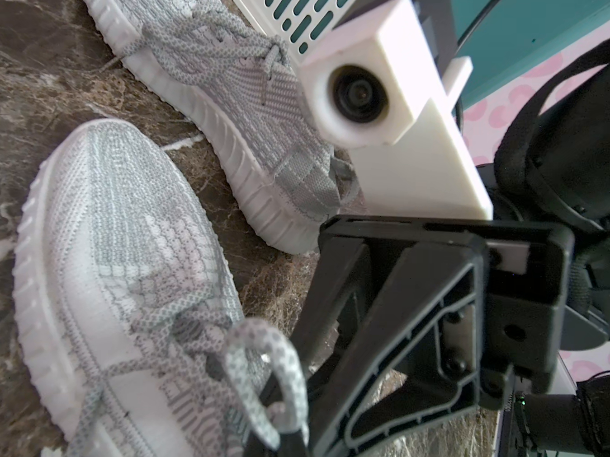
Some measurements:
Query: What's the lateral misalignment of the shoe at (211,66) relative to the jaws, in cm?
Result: 4 to the left
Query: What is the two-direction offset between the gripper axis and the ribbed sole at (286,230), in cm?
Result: 1 to the right, 1 up
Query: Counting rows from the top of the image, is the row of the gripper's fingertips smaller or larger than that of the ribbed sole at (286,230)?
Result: larger
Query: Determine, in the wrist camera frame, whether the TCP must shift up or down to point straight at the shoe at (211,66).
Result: up
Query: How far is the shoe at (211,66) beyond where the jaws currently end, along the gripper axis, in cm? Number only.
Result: 14
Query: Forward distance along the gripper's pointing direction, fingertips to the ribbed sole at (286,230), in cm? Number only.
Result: 13
